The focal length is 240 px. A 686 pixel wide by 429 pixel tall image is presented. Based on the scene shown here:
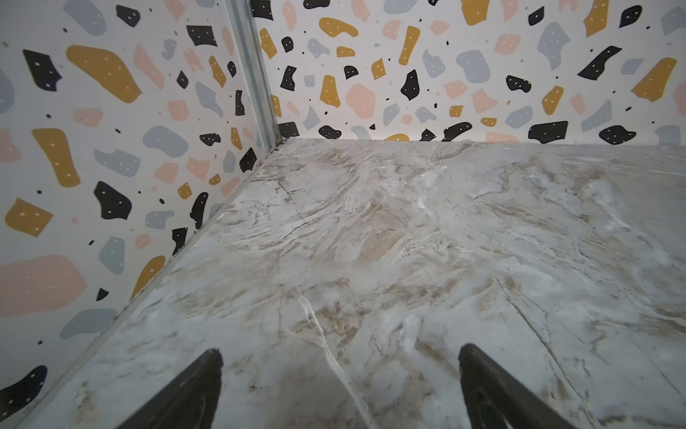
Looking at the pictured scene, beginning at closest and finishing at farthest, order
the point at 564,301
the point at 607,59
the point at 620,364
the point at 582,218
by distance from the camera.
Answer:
the point at 620,364, the point at 564,301, the point at 582,218, the point at 607,59

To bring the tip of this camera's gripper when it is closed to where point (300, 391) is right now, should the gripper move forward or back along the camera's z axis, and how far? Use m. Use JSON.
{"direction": "forward", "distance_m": 0.073}

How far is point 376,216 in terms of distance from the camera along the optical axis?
29.7 centimetres

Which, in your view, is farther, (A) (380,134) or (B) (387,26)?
(A) (380,134)

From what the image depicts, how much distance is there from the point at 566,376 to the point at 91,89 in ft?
1.536

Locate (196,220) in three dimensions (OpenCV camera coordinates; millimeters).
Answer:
(-222, -8, 378)

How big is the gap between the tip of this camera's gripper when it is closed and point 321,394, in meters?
0.091

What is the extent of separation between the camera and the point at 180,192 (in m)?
0.347

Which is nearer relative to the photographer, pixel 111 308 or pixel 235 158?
pixel 111 308

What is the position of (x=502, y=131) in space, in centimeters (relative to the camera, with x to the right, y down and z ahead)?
(30.1, -16.3, 44.0)

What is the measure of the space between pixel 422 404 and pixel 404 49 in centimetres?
45.6

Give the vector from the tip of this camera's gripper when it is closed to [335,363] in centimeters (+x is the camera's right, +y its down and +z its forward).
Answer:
(-0.1, 4.4, 8.4)

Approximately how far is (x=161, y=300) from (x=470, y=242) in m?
0.315

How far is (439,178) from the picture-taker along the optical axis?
1.137 ft

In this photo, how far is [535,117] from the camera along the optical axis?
415 mm

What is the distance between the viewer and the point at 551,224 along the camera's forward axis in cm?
26.2

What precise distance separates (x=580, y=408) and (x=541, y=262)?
117 millimetres

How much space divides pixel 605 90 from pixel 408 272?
17.61 inches

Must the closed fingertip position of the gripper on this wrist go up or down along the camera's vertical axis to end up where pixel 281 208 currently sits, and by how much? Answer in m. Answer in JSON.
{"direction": "up", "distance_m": 0.073}

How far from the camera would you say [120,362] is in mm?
192

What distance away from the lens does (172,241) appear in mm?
341

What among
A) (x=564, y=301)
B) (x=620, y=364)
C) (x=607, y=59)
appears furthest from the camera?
(x=607, y=59)

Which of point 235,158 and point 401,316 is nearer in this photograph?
point 401,316

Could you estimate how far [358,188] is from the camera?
1.125 feet

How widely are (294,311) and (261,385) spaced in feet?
0.186

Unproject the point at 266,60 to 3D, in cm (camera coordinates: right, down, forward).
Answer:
(-13.5, -29.2, 45.3)

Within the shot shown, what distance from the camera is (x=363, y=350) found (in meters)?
0.183
